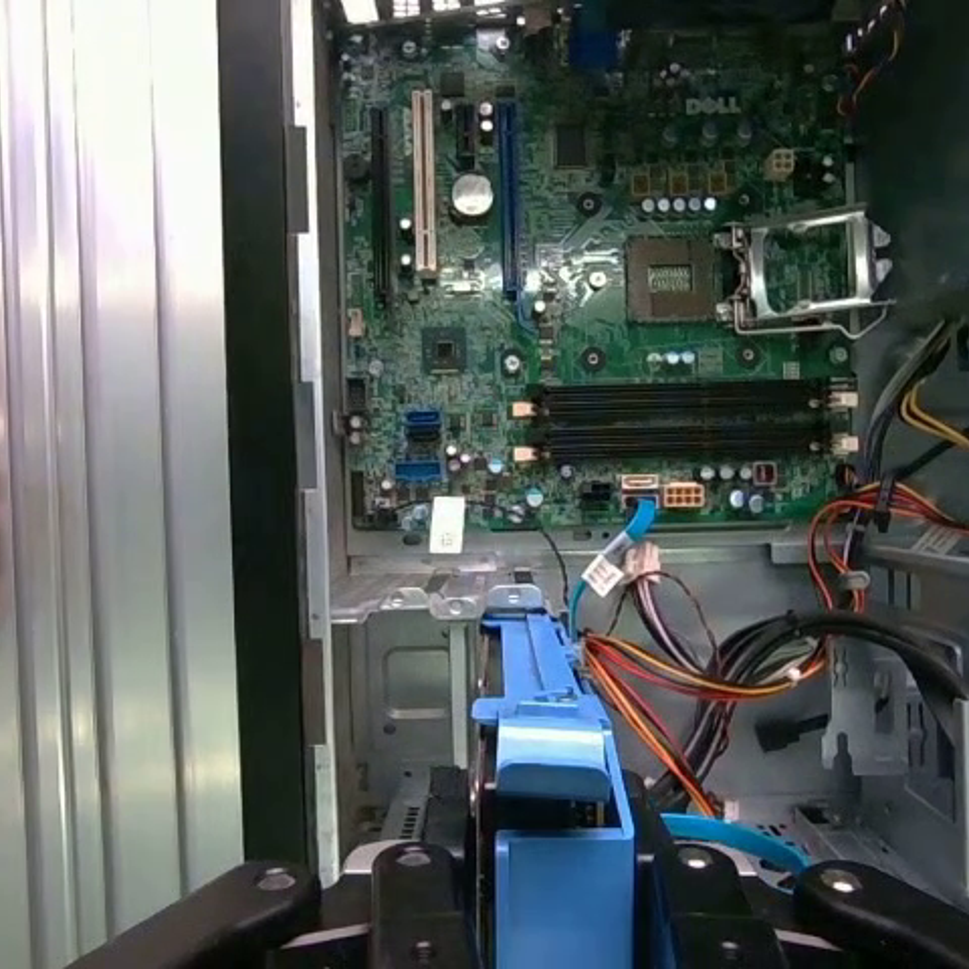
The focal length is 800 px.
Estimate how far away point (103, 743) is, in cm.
41.2
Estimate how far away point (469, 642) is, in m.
0.26
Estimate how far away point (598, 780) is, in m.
0.12
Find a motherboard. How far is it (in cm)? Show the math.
Location: (554, 364)
Edges: (593, 65), (600, 523)
Size in the image = √((600 − 593)² + (523 − 65)²) = 458 px
Actual size ≈ 22.3 cm
Depth = focal length × actual size / size in the image = 800 × 22.3 / 458 = 39.0 cm
